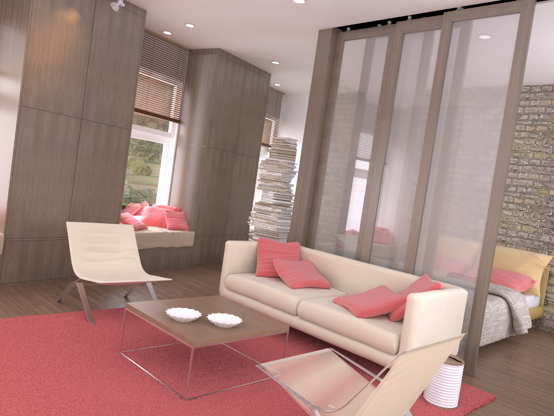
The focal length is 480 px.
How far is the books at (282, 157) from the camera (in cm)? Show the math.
Edge pixels: (268, 156), (295, 157)
True size ≈ 38.6 cm
Apparent size = √((295 - 268)² + (157 - 156)²) = 27 px
Depth = focal length · true size / apparent size = 480 · 38.6 / 27 = 686.2 cm
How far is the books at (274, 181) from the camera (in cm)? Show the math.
Edge pixels: (259, 180), (290, 182)
True size ≈ 43.9 cm
Apparent size = √((290 - 259)² + (182 - 180)²) = 31 px
Depth = focal length · true size / apparent size = 480 · 43.9 / 31 = 679.7 cm
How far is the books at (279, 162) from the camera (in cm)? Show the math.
Edge pixels: (261, 162), (295, 163)
True size ≈ 49.1 cm
Apparent size = √((295 - 261)² + (163 - 162)²) = 34 px
Depth = focal length · true size / apparent size = 480 · 49.1 / 34 = 693.2 cm
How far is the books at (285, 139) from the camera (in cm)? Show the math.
Edge pixels: (274, 139), (298, 140)
True size ≈ 34.3 cm
Apparent size = √((298 - 274)² + (140 - 139)²) = 24 px
Depth = focal length · true size / apparent size = 480 · 34.3 / 24 = 686.0 cm
